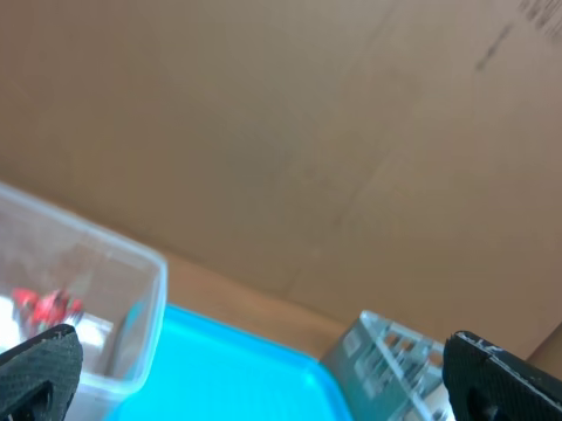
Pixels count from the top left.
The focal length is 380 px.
Compute the norm of the vector from pixel (35,342) to pixel (357,16). Use centimeters. Number only.
59.0
Compute the norm of the vector from pixel (505,240) to pixel (377,176). Use centimeters. Number only.
33.3
Compute the norm of the vector from pixel (553,97) to pixel (207,74). Use centimeters. Number only.
59.1
Depth-wise, pixel (505,240) or pixel (35,342): which comes first?
pixel (35,342)
What's the depth of pixel (377,176) in this frame (centimeters)? Number only.
66.4
Compute the depth of pixel (357,16) in camera coordinates. Use centimeters. Number only.
55.3
